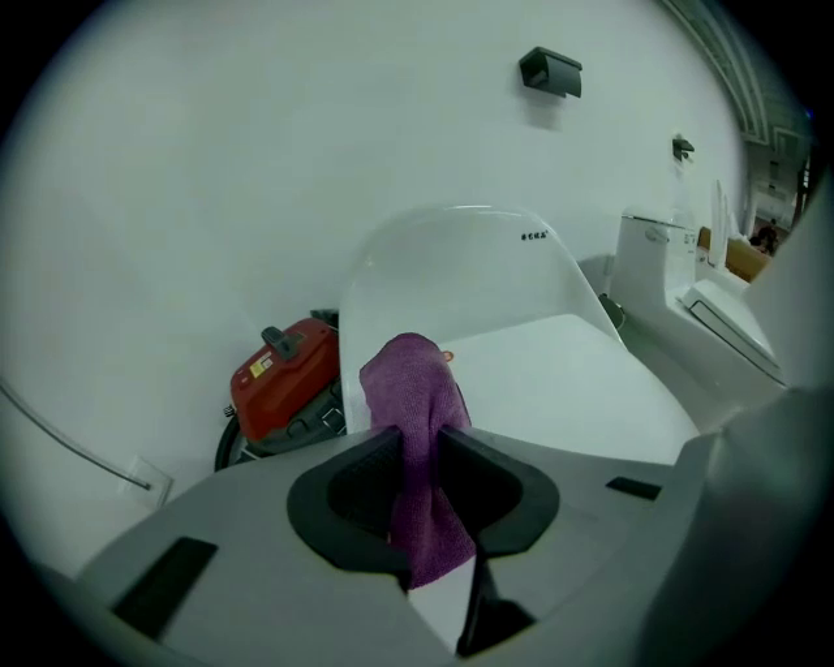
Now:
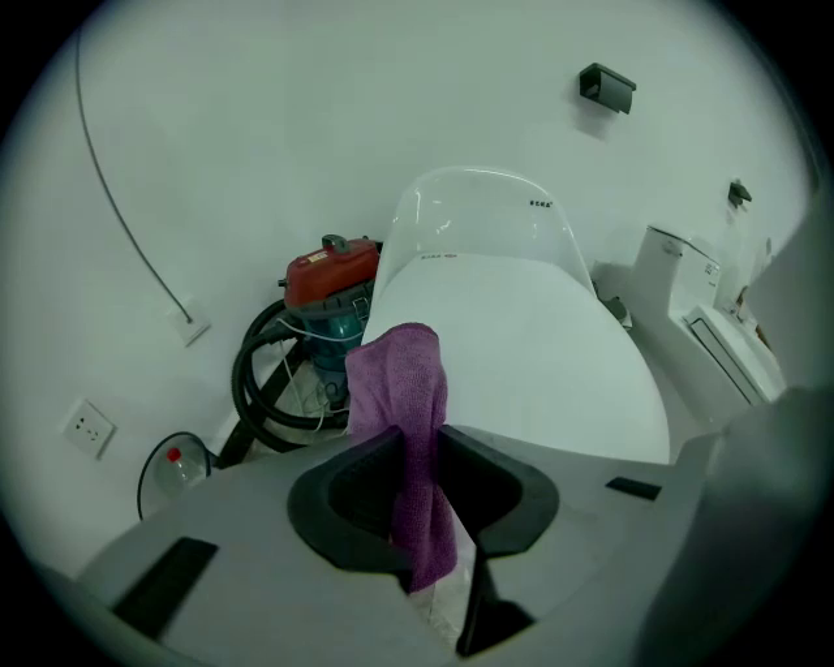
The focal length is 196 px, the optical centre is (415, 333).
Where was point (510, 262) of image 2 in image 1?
[521, 336]
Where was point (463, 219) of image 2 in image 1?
[443, 288]
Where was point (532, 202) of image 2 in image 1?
[523, 236]
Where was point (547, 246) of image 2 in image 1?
[552, 290]
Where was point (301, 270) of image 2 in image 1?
[246, 392]
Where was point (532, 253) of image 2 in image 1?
[537, 305]
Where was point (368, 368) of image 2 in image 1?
moved
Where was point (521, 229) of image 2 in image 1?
[519, 278]
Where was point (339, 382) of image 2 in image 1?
hidden
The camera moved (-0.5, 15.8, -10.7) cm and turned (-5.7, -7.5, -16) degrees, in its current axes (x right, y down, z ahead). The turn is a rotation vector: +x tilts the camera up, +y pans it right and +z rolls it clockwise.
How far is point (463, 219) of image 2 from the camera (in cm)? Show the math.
Same point in image 1: (443, 288)
Lens distortion: too large to triangulate
Estimated depth ≈ 35.7 cm
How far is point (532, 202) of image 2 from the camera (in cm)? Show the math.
Same point in image 1: (523, 236)
Lens distortion: too large to triangulate
Estimated depth ≈ 33.9 cm
